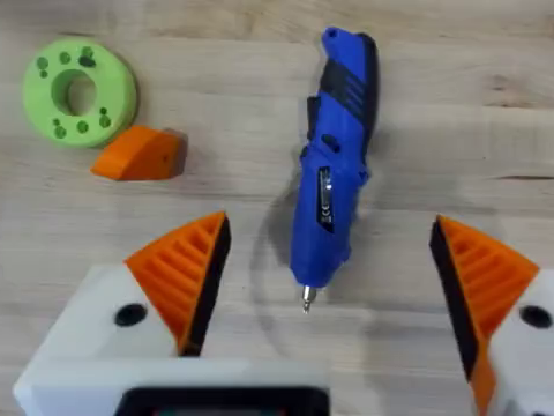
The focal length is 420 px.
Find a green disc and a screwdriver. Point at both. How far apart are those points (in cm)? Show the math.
Green disc: pixel (80, 90), depth ≈ 36.4 cm
Screwdriver: pixel (334, 173), depth ≈ 32.2 cm
Difference in the image plane ≈ 23.0 cm
Depth difference = 36.4 - 32.2 = 4.2 cm
Distance = √(difference in the image plane² + depth difference²) = √(23.0² + 4.2²) = 23.4 cm
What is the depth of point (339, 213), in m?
0.325
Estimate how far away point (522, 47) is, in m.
0.353
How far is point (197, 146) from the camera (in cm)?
36.6
